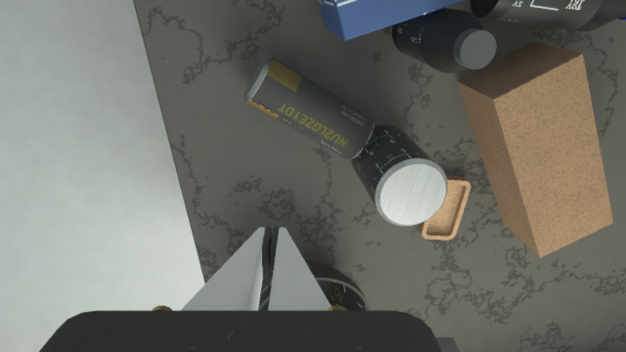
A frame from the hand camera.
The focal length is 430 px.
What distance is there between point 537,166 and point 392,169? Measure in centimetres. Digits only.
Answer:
17.3
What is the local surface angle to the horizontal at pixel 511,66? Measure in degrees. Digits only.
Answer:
90
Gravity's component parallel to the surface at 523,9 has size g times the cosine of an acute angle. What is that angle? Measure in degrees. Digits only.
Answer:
54
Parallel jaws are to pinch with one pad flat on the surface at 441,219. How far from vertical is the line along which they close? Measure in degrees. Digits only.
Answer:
0
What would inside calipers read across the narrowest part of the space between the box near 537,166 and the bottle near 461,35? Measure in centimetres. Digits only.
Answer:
5.1
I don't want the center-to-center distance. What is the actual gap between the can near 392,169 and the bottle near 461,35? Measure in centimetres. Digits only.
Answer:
7.9
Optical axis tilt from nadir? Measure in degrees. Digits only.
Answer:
26
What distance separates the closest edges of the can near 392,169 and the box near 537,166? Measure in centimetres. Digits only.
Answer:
7.5
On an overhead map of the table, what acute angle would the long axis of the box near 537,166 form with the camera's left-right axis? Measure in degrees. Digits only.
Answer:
64
